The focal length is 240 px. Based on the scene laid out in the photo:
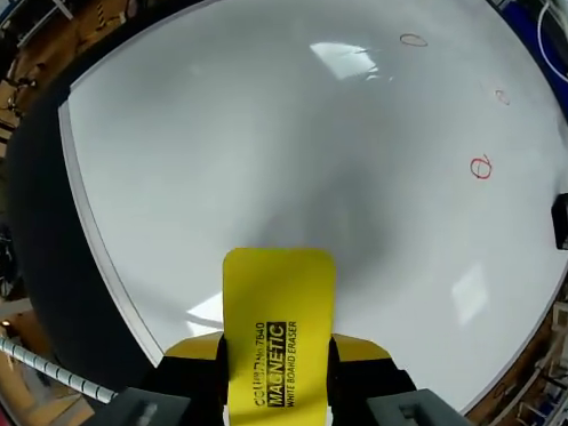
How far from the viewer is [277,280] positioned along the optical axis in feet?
0.30

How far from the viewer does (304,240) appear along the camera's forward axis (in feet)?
0.54

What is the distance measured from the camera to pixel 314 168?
6.70 inches

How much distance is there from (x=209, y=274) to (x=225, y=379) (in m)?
0.09

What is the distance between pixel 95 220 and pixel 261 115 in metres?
0.16

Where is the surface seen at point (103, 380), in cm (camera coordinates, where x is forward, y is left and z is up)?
(14.2, 17.9, -16.2)

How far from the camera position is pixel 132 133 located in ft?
0.55

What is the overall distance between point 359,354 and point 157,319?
15.1cm

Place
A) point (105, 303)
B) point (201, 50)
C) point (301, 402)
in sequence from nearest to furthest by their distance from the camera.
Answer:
point (301, 402), point (105, 303), point (201, 50)

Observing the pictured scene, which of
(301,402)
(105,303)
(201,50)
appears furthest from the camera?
(201,50)

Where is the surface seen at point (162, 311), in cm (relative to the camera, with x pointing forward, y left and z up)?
(15.5, 9.2, -7.3)

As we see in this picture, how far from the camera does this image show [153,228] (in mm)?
161

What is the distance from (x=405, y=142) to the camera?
0.579 ft

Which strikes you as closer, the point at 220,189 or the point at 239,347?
the point at 239,347

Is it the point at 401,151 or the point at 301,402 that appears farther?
the point at 401,151

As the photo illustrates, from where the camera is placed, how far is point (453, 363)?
159mm

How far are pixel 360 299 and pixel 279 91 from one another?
0.561ft

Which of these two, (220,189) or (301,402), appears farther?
(220,189)

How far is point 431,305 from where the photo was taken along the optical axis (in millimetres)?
164

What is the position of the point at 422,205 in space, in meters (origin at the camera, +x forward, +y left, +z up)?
(0.172, -0.111, 0.008)

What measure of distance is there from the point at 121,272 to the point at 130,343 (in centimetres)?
6.2

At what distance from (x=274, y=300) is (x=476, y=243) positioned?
0.662 ft

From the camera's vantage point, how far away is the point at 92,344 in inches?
5.76
